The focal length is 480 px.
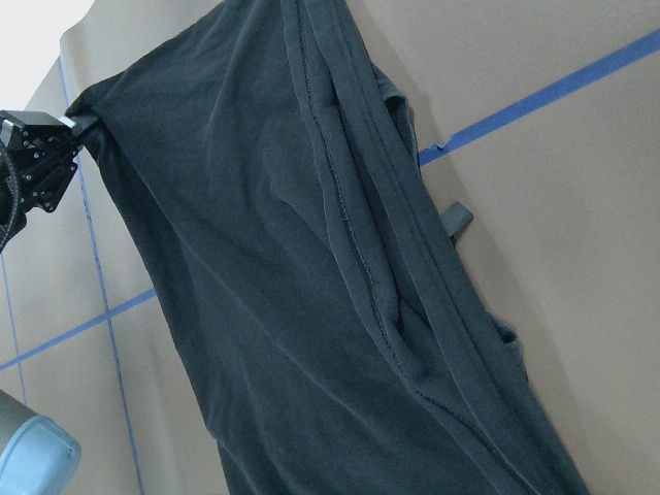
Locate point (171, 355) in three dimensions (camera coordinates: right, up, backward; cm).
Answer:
(-18.4, -12.6, -55.1)

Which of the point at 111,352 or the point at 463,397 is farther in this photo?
the point at 111,352

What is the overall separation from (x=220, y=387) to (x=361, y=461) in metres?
0.181

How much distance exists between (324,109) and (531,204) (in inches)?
6.95

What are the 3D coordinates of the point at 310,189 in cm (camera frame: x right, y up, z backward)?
(-1.7, 4.7, -39.5)

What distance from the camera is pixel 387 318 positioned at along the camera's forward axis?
335 mm

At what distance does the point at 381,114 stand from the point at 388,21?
0.069m

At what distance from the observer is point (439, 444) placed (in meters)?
0.330

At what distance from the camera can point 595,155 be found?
0.866 feet

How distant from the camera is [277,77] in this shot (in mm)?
420

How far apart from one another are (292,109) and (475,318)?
23.2 cm

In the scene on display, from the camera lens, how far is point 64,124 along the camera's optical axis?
52.0 centimetres

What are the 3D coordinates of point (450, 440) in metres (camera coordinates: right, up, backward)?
(0.081, -0.133, -0.324)

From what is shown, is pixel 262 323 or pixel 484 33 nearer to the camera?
pixel 484 33

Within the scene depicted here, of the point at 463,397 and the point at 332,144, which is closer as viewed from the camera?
the point at 463,397

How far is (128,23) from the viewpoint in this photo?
582mm

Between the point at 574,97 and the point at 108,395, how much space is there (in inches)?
25.93

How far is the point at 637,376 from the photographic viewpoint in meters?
0.255

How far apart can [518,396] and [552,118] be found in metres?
0.166

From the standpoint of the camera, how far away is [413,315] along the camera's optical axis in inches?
12.95

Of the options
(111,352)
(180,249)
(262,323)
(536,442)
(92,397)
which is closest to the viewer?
(536,442)

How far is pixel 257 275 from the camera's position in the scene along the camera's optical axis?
447mm

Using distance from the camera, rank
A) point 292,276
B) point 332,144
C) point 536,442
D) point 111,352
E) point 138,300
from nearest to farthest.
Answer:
1. point 536,442
2. point 332,144
3. point 292,276
4. point 138,300
5. point 111,352
